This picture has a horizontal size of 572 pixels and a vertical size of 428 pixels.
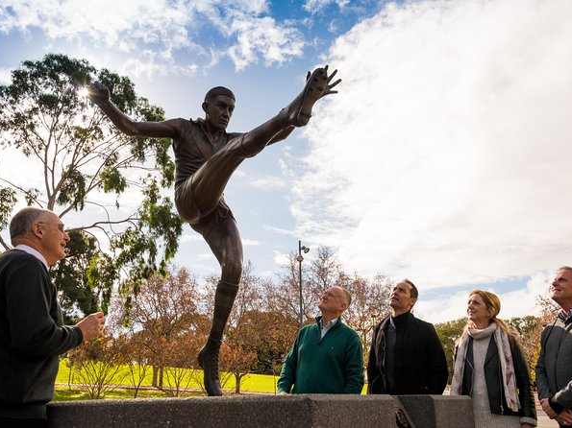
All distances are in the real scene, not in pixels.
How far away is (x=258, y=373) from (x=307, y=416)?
173 ft

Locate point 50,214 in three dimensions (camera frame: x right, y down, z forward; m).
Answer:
(-1.31, 0.00, 2.96)

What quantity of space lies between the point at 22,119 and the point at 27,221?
22.9m

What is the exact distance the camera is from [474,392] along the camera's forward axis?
4565 millimetres

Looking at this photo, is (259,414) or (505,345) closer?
(259,414)

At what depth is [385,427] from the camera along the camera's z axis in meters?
2.69

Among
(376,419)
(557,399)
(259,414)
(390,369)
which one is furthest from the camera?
(390,369)

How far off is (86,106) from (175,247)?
7.55 m

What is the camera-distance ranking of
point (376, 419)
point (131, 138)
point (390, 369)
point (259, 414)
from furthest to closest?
point (131, 138), point (390, 369), point (376, 419), point (259, 414)

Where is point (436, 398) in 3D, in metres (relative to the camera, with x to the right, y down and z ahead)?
(0.97, 1.20, 3.44)

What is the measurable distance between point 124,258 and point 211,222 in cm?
1982

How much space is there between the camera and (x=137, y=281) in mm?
23162

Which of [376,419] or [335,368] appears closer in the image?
[376,419]

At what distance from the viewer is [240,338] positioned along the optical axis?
3569cm

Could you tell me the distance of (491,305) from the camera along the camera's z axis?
484 cm

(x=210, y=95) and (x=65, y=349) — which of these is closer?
(x=65, y=349)

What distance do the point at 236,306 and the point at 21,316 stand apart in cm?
3424

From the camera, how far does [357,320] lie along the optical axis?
3368 centimetres

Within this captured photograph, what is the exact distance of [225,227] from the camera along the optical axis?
4321 millimetres

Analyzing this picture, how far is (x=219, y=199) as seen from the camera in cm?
422

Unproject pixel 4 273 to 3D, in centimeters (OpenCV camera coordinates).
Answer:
(-138, 29, 261)

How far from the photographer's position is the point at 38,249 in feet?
9.49

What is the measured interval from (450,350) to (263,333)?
3538 cm
